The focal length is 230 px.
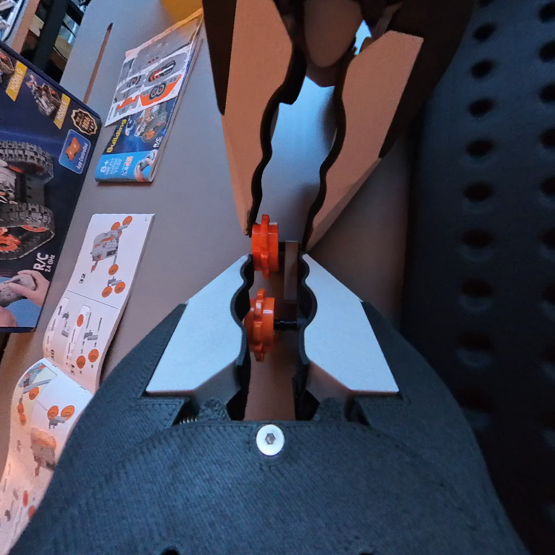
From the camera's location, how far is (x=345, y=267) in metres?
0.142

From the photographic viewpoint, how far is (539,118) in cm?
9.7

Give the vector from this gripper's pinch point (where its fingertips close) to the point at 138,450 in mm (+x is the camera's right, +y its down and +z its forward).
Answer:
(-29, 51, -104)

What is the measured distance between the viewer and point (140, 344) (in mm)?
77

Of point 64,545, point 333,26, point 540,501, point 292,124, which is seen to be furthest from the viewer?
point 292,124

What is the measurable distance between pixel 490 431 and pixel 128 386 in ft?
0.403

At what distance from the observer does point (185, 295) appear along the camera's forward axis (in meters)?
0.196

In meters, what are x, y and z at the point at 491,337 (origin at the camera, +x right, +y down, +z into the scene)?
(0.082, 0.023, 0.090)

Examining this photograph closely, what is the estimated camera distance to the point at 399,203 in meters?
0.136

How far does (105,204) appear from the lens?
0.962ft

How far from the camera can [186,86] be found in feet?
0.878

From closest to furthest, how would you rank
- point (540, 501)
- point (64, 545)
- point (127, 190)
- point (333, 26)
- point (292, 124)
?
point (64, 545) < point (540, 501) < point (333, 26) < point (292, 124) < point (127, 190)

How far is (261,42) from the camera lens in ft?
0.303

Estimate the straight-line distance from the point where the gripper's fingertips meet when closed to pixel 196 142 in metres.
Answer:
0.169

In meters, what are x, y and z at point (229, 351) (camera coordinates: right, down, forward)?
(-0.015, 0.024, 0.074)

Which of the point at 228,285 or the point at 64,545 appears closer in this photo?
the point at 64,545

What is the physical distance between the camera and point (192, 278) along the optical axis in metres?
0.197

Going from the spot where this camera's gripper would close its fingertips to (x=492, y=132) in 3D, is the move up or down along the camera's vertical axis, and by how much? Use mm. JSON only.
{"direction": "up", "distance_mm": 50}

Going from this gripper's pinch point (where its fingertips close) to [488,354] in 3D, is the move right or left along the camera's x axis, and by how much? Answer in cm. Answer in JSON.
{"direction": "right", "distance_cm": 8.1}

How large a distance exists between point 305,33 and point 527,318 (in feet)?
0.498

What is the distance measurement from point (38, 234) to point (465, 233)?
1.429 feet

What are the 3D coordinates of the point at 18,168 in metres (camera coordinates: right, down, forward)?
(-0.308, -0.130, 0.277)

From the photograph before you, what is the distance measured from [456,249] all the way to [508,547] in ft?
0.304

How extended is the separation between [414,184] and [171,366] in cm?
14.1

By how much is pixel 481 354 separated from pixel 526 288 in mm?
30

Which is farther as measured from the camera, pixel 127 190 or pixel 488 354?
pixel 127 190

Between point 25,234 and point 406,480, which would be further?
point 25,234
